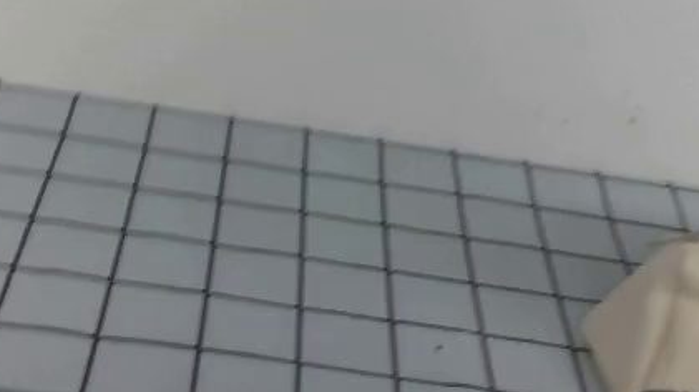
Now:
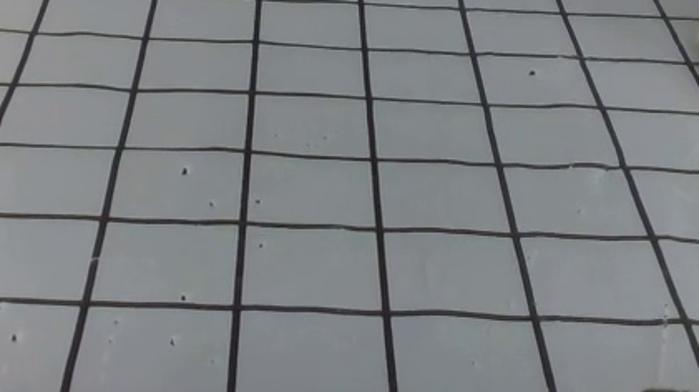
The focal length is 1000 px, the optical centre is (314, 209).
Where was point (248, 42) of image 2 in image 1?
[200, 291]
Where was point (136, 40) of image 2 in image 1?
[104, 281]
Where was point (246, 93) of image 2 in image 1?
[193, 351]
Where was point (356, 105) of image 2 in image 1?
[287, 368]
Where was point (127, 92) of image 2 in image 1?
[91, 337]
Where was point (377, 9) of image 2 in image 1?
[315, 263]
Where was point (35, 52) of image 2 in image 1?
[15, 287]
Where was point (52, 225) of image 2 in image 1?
out of view
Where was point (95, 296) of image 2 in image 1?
out of view
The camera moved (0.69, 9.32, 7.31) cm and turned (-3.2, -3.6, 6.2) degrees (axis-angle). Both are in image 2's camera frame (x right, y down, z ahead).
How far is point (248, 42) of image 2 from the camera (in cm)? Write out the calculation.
Same point in image 1: (200, 291)
Lens distortion: small
Without the rotation = (200, 291) rotated by (3.2, 3.6, -6.2) degrees = (270, 243)
Parallax in y = 243 - 42 = 201 px
Pixels from centre = 243 - 209 = 34 px
Depth = (focal length * move down - pixels from centre * move ahead) / parallax = (1000 * 9.32 - 34 * 7.31) / 201 = (9320 - 248.54) / 201 = 9071.46 / 201 = 45.1 cm
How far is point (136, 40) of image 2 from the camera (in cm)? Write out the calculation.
Same point in image 1: (104, 281)
Lens distortion: small
Without the rotation = (104, 281) rotated by (3.2, 3.6, -6.2) degrees = (175, 243)
Parallax in y = 243 - 40 = 203 px
Pixels from centre = 243 - 209 = 34 px
Depth = (focal length * move down - pixels from centre * move ahead) / parallax = (1000 * 9.32 - 34 * 7.31) / 203 = (9320 - 248.54) / 203 = 9071.46 / 203 = 44.7 cm
